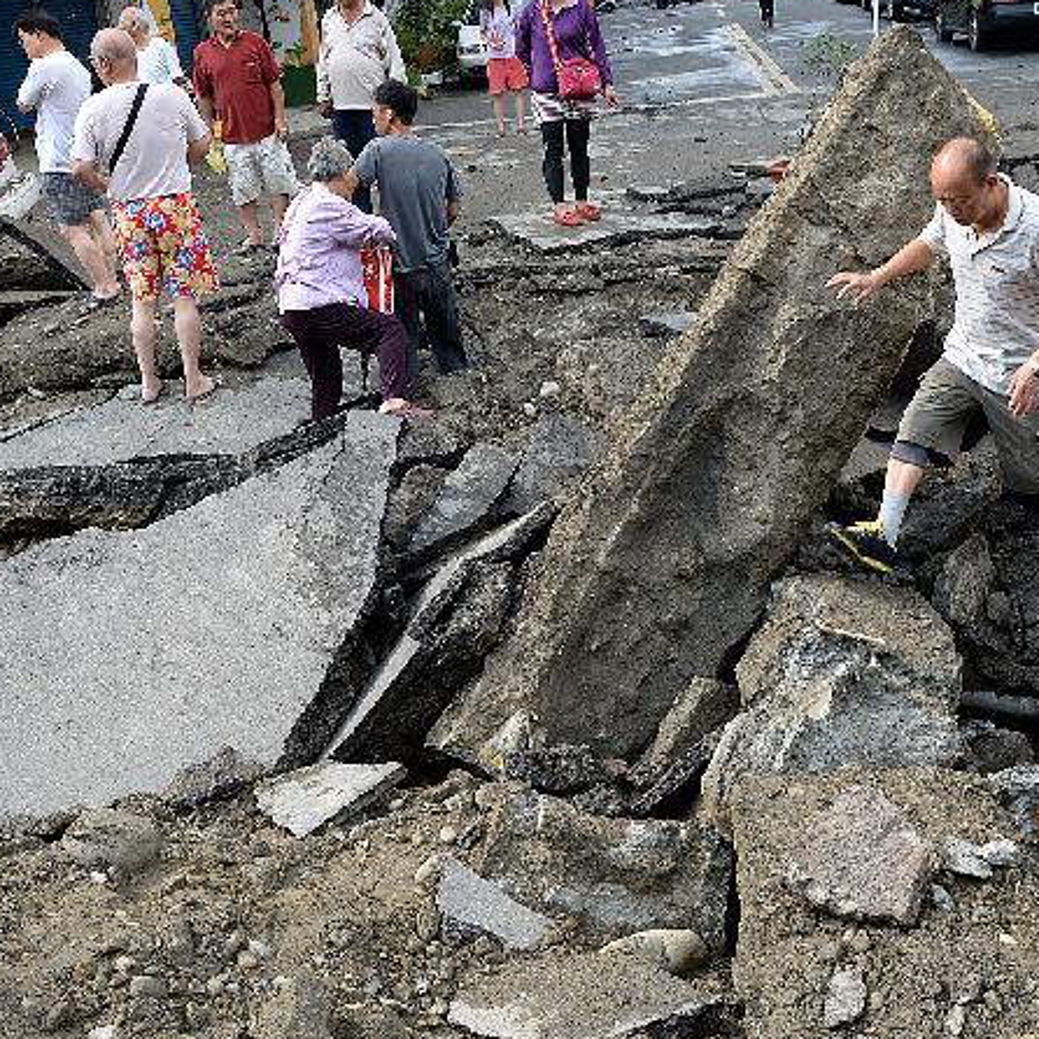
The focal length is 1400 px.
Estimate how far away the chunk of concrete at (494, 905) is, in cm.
360.2
